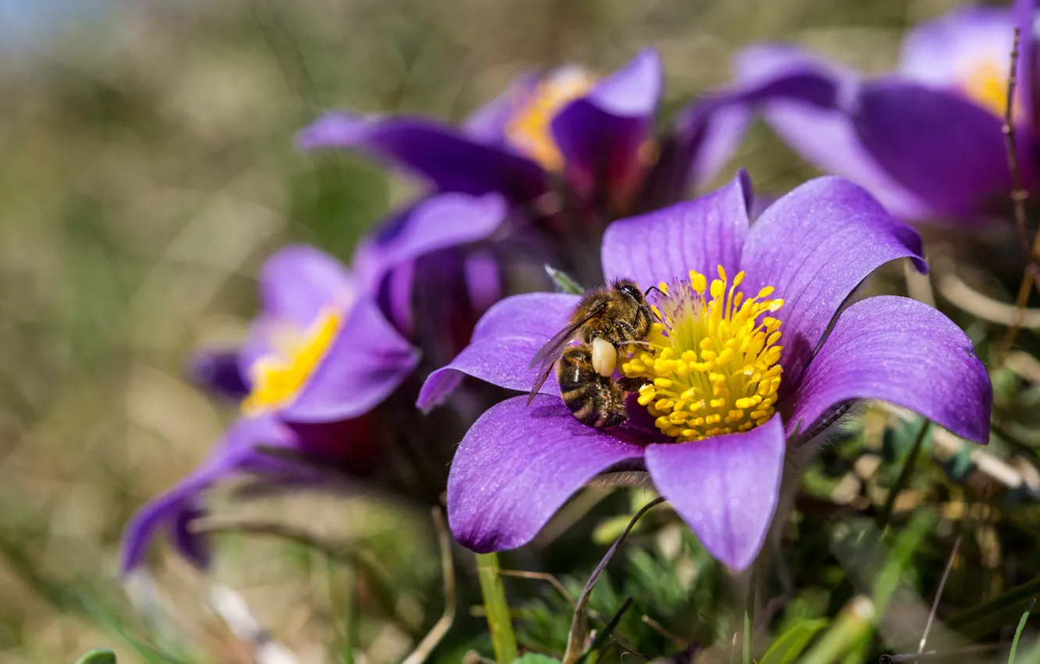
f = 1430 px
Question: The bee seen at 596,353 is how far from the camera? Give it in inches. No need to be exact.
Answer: 5

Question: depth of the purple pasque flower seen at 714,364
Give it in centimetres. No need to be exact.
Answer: 13

